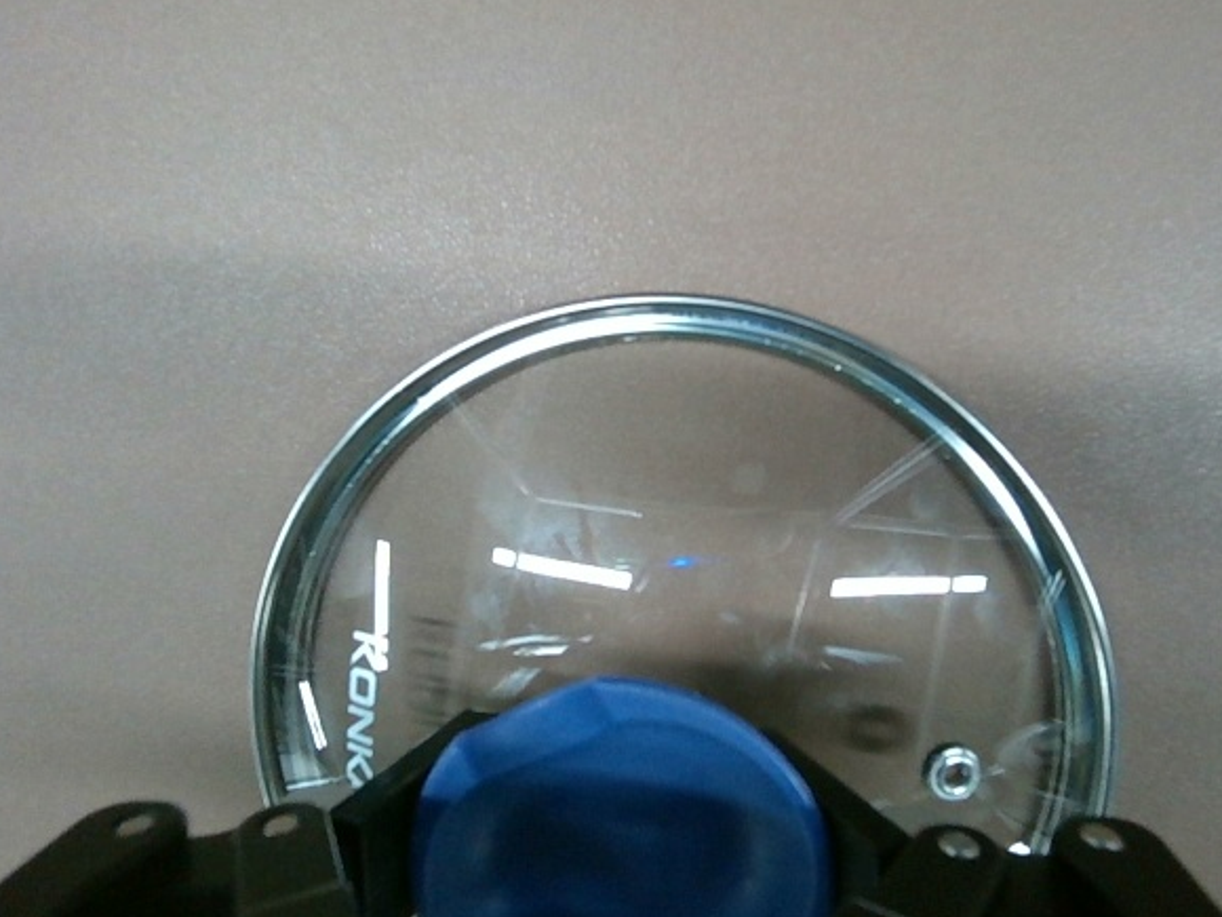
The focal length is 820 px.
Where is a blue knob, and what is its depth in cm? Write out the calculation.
Pixel: (618, 823)
Opposite edges: (418, 817), (822, 817)
Size in pixels = 822 - 418 = 404 px
Actual size ≈ 5.8 cm
Depth = focal length × actual size / size in pixels = 820 × 5.8 / 404 = 11.8 cm
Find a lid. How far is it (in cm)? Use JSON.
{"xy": [690, 452], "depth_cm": 16.1}
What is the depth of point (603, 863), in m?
0.120
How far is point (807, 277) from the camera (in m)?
0.156
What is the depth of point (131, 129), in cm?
16.4
